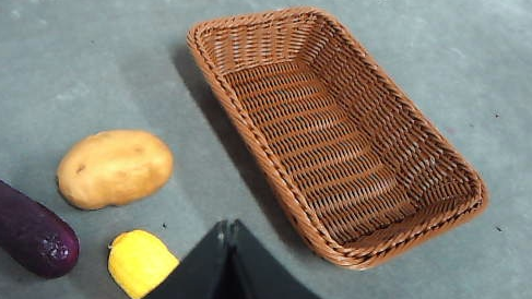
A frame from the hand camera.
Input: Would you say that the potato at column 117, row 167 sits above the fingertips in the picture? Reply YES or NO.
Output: YES
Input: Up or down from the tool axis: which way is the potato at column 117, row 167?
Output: Down
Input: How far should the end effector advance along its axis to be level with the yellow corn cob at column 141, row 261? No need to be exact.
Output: About 19 cm
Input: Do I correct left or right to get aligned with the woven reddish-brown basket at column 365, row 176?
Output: Right
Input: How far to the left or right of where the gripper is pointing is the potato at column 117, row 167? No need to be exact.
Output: Left 9 cm
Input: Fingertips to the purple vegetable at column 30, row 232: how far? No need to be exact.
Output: About 27 cm
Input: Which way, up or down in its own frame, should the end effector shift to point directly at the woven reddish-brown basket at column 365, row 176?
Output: Down
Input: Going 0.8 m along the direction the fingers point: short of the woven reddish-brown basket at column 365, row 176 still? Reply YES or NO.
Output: NO
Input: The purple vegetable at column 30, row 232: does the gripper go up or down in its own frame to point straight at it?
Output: Down
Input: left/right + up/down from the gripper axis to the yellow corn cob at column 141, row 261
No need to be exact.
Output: Left 6 cm, down 14 cm
